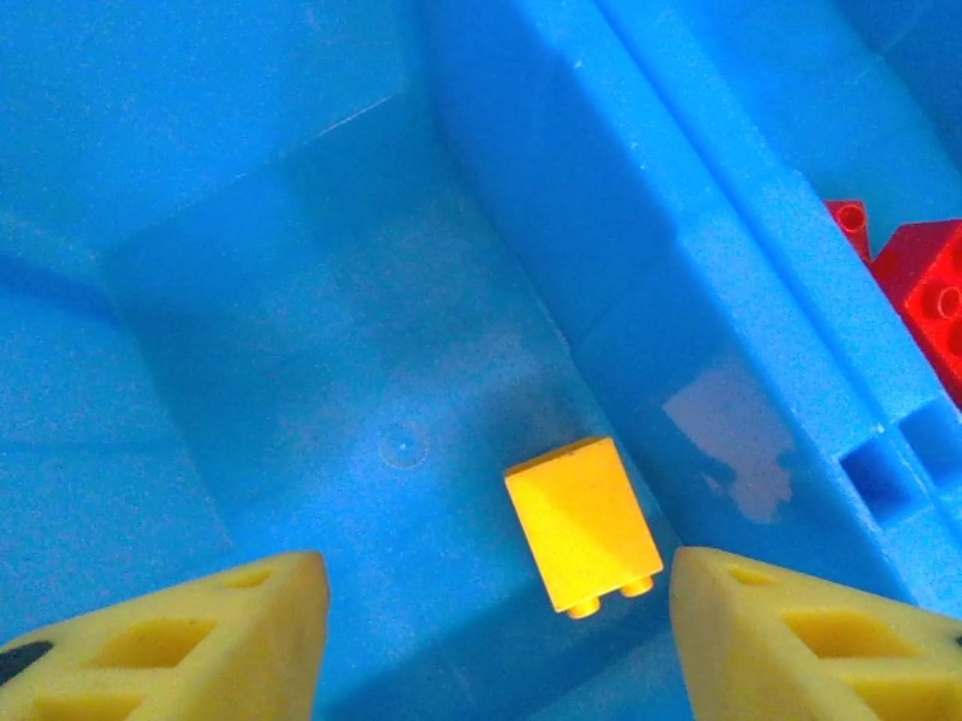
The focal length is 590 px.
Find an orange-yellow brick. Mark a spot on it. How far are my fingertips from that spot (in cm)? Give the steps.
Where the fingertips would meet: at (496, 583), depth ~ 9.3 cm
Orange-yellow brick: at (583, 521), depth ~ 15.9 cm
Ahead = object depth - fingertip depth = 15.9 - 9.3 = 6.6 cm
Right of the fingertips ~ 2.4 cm
Down from the fingertips ~ 0.8 cm
Distance = sqrt(ahead**2 + right**2 + down**2) = sqrt(6.6**2 + 2.4**2 + 0.8**2) = 7.1 cm
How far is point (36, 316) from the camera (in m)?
0.15
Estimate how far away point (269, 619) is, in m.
0.07
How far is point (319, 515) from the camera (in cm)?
19.0
